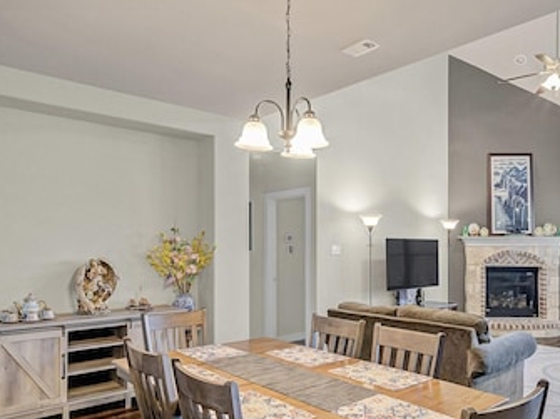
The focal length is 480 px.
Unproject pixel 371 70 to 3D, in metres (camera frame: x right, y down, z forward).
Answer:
(0.72, -1.04, 3.69)

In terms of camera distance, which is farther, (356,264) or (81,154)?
(356,264)

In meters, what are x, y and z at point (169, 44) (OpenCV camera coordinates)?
(-0.69, -1.06, 3.34)

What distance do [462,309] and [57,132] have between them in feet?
19.4

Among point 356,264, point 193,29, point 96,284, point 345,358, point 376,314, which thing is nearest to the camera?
point 345,358

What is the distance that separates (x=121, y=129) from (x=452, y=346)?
351 cm

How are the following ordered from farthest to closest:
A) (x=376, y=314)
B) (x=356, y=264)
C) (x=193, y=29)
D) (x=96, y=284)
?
(x=356, y=264), (x=96, y=284), (x=376, y=314), (x=193, y=29)

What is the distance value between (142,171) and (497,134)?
5.56 metres

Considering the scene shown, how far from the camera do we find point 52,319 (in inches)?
155

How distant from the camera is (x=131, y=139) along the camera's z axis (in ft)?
15.8

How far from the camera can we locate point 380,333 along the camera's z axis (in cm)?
253

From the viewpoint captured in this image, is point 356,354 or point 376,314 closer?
point 356,354

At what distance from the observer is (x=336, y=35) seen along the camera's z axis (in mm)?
3085

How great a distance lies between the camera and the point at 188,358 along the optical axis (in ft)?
8.84

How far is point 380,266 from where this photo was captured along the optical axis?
6.21m

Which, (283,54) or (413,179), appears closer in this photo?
(283,54)

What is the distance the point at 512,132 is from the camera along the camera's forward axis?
7.43 metres

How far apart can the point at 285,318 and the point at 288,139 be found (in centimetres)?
426

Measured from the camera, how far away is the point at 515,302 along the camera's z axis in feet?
23.1

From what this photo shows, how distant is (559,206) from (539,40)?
2581 mm

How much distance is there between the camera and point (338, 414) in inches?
68.7

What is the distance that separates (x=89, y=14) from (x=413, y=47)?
1964 mm

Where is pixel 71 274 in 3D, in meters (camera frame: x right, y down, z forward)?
(-1.78, 0.59, 4.41)
